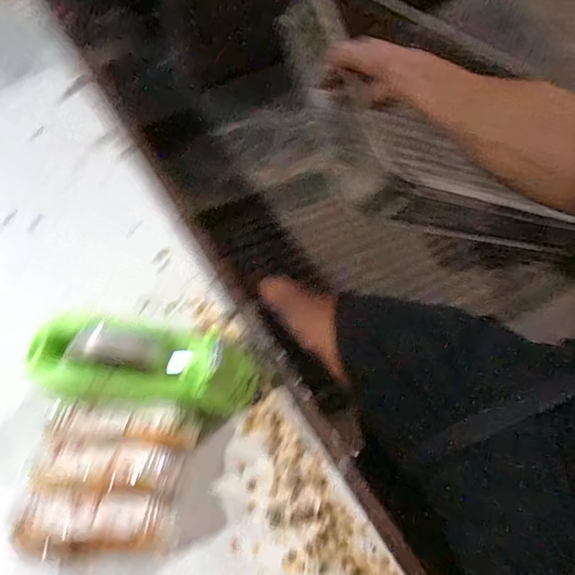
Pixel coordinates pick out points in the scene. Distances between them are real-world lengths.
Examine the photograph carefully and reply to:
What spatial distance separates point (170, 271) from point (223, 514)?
285 millimetres

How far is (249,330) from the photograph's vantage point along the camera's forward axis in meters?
0.525

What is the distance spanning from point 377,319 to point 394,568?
0.891ft

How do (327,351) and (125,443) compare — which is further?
(327,351)

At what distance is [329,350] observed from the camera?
1.822 ft

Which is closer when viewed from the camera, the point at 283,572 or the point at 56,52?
the point at 283,572

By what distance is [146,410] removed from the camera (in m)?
0.423

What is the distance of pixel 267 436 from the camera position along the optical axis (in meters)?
0.474

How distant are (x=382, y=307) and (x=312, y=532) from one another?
27.3 centimetres

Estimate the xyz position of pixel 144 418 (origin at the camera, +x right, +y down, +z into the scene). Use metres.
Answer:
(-0.135, 0.123, 0.420)

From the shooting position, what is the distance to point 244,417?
48.2 cm

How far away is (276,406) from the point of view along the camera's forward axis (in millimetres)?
485

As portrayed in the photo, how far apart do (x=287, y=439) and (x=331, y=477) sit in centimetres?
5.8

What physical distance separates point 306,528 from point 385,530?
7.6 centimetres

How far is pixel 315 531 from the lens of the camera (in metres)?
0.434

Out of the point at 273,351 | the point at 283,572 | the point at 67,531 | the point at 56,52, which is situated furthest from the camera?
the point at 56,52

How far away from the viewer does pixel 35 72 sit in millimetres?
758

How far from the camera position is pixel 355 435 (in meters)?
0.477

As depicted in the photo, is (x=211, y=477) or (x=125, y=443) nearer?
(x=125, y=443)

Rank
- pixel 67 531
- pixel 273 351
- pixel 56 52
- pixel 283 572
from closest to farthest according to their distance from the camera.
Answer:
pixel 67 531 < pixel 283 572 < pixel 273 351 < pixel 56 52

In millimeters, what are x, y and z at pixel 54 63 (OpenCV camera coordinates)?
(-393, -378, 756)

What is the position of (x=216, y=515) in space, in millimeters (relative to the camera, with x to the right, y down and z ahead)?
(-70, 226, 443)

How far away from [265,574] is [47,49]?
86.2 centimetres
